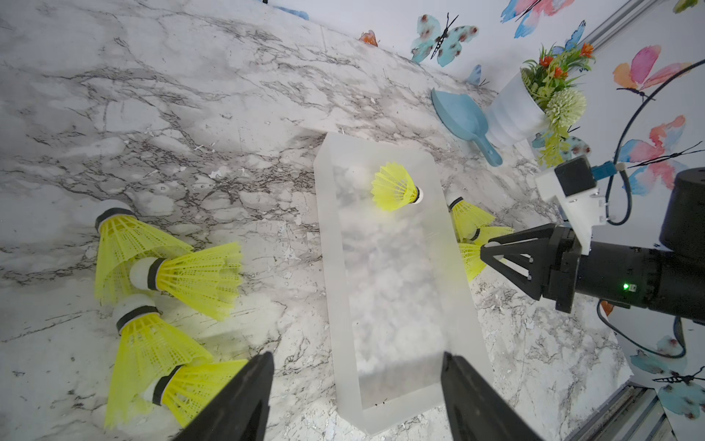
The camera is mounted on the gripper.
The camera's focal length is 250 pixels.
Q: Give your best guess for how wide the neon yellow shuttlecock located at [395, 192] is. [millimetres]
A: Roughly 57 millimeters.
Q: Can you estimate how far the neon yellow shuttlecock located at [395, 192] is from the blue scoop located at [459, 111], in millimetres?
A: Roughly 345 millimeters.
Q: I want to know how far the blue scoop located at [459, 111] is from the camera. [millimetres]
A: Roughly 554 millimeters.
Q: How far away does the neon yellow shuttlecock located at [395, 192] sit from the point where this was shot, in millimetres?
A: Roughly 332 millimeters.
